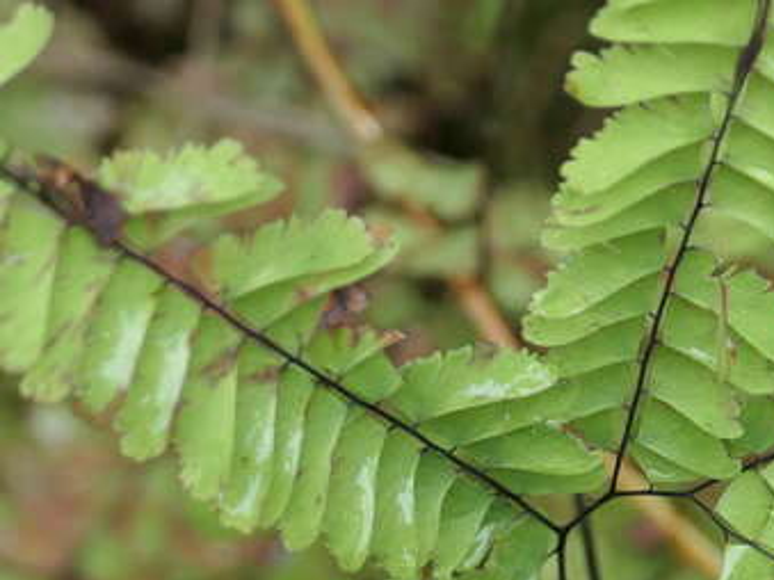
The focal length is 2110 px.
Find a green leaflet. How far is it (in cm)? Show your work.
Location: (183, 188)
Edges: (108, 190), (275, 179)
Size in pixels = √((275 - 108)² + (190 - 179)²) = 167 px
Real size ≈ 1.7 cm
Depth = focal length · real size / size in pixels = 2110 · 1.7 / 167 = 21.5 cm
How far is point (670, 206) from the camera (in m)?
0.209
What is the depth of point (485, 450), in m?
0.222
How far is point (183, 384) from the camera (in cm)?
21.5
